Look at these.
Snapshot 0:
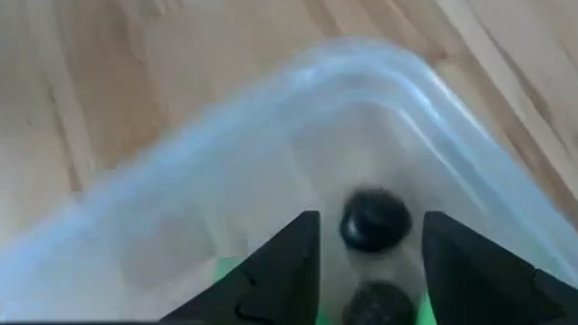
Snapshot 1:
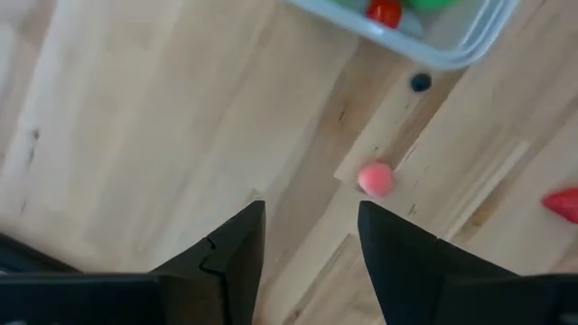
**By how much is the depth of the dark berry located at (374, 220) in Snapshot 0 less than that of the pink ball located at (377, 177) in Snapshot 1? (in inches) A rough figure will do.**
4 inches

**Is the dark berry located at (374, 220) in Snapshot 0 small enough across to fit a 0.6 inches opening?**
Nope

